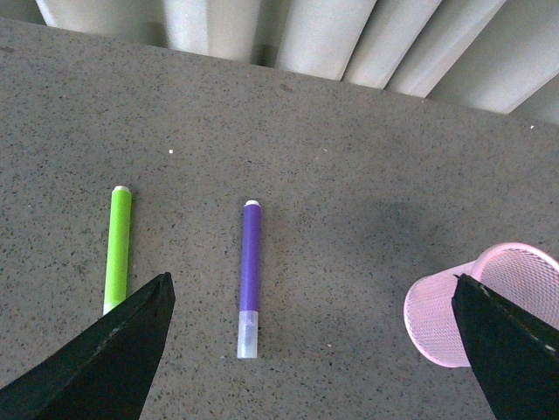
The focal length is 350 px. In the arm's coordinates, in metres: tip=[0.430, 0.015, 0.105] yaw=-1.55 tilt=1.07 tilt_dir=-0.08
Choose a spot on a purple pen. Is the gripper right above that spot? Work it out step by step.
Purple pen: at (247, 346)
Going straight down, the gripper lands at: (238, 370)
Offset right in the picture ≈ 0.005 m
Offset up in the picture ≈ 0.017 m
Picture right, in the arm's axes = (cos(yaw), sin(yaw)) = (cos(-1.55), sin(-1.55)) = (0.021, -1.000)
Picture up, in the arm's axes = (-sin(yaw), cos(yaw)) = (1.000, 0.021)
Move = offset right × picture right + offset up × picture up = 0.005 × (0.021, -1.000) + 0.017 × (1.000, 0.021) = (0.017, -0.005) m
New position = tip + move = (0.430, 0.015) + (0.017, -0.005) = (0.447, 0.010) m
Distance to move = √(0.017² + (-0.005)²) = 0.018 m
Lined up (within 0.02 m)? 0.018 < 0.02, so yes
